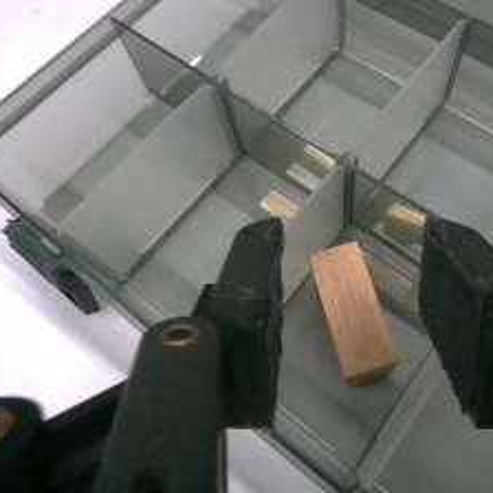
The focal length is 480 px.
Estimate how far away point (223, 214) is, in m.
0.169
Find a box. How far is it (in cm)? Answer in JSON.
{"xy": [177, 172], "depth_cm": 15.1}
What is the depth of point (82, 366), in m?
0.151
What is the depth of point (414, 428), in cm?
13.8
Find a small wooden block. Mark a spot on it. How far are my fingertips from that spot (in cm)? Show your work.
Where the fingertips would meet: at (349, 256), depth ≈ 11.2 cm
Small wooden block: at (353, 309), depth ≈ 12.8 cm
Forward = object depth − fingertip depth = 12.8 − 11.2 = 1.6 cm
Right of the fingertips ≈ 0.2 cm
Down from the fingertips ≈ 1.5 cm
Straight-line distance = √(forward² + right² + down²) = √(1.6² + 0.2² + 1.5²) = 2.2 cm
